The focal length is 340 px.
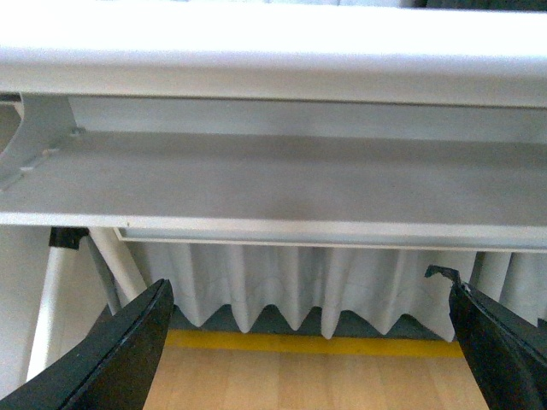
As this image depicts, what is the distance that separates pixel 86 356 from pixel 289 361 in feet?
2.491

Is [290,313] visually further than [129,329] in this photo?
Yes

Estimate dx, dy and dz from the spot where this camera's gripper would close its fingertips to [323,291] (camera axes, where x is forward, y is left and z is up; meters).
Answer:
(0.654, -0.103, -0.160)

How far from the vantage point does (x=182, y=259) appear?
789mm

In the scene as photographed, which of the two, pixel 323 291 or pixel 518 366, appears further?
pixel 323 291

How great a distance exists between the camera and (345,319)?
2.718 feet

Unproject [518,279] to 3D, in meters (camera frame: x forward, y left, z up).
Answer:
(0.728, -0.528, -0.151)

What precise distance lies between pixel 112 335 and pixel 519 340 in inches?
3.47

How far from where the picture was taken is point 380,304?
72.1 centimetres

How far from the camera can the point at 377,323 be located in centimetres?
68.8

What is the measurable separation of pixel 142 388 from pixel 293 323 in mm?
687

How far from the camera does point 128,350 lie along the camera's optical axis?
76 millimetres

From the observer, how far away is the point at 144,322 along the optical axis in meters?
0.081

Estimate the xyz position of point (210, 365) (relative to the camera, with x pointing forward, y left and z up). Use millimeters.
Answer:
(747, 137, -341)

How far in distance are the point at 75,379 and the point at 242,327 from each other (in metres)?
0.670

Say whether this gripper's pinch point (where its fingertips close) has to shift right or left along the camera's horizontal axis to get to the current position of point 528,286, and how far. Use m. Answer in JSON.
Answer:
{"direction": "right", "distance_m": 0.536}

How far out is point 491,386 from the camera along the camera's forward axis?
81 mm

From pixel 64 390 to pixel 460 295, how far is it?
0.310 ft

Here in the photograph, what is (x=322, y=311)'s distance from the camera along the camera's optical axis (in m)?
0.739

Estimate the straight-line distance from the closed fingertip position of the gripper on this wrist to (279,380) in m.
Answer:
0.714

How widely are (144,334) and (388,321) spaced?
0.691m

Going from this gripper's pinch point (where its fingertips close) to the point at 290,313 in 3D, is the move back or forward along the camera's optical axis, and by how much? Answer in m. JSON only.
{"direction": "forward", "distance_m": 0.632}

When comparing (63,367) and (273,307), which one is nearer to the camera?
(63,367)

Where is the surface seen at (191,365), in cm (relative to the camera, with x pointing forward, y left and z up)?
(74.5, 17.8, -34.1)

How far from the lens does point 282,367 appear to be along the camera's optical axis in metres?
0.748
